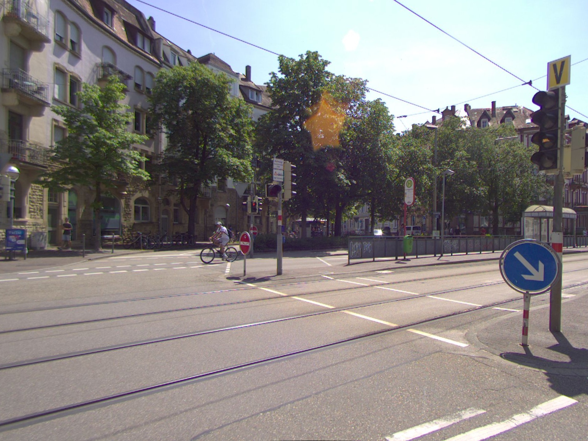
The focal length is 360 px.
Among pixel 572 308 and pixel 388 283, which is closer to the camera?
pixel 572 308

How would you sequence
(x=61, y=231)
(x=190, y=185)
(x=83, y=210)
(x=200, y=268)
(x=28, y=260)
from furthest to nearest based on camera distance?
(x=190, y=185), (x=83, y=210), (x=61, y=231), (x=28, y=260), (x=200, y=268)

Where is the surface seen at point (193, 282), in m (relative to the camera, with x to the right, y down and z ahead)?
(-2.51, 1.51, 9.31)

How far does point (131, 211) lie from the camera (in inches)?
1188

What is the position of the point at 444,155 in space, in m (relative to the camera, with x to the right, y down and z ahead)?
(14.70, -6.10, 34.61)

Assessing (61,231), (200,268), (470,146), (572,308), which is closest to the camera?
(572,308)

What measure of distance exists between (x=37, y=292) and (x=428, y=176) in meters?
31.8

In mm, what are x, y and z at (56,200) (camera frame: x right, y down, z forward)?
(-14717, -1173, 23446)

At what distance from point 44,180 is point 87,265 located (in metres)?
8.78

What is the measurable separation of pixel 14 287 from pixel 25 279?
1668mm

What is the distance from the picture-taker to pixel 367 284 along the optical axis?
29.8 ft

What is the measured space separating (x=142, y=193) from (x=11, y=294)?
80.7 feet

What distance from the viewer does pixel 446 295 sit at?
295 inches

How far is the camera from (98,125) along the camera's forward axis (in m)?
21.4

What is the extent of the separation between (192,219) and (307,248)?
13836mm

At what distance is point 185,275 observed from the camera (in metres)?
10.9

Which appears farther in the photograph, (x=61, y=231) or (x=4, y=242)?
(x=61, y=231)

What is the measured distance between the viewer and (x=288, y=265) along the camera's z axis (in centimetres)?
1318

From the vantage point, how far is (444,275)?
10.7m

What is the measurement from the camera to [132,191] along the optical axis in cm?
3019

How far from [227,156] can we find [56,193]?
11083 mm

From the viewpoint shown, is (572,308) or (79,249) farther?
(79,249)

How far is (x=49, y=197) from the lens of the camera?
930 inches
